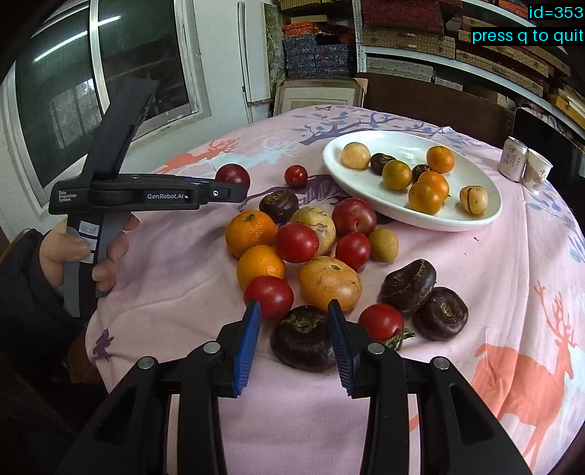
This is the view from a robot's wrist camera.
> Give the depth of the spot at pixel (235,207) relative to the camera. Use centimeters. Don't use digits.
Twenty-six centimetres.
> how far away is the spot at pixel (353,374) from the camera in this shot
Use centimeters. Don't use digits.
Six centimetres.
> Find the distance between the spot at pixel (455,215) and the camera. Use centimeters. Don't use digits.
Twenty-one centimetres.
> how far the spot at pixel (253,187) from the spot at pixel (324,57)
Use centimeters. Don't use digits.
One hundred forty-seven centimetres.
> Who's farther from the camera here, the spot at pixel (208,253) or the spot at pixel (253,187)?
The spot at pixel (253,187).
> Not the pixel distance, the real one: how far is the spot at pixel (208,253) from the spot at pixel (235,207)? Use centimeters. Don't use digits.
Eight centimetres.
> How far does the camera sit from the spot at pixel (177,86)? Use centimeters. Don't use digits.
Ninety-seven centimetres.
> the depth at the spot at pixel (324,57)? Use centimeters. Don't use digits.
One hundred nine centimetres.
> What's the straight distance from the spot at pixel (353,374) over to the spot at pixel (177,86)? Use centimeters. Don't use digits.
One hundred fifty-six centimetres.
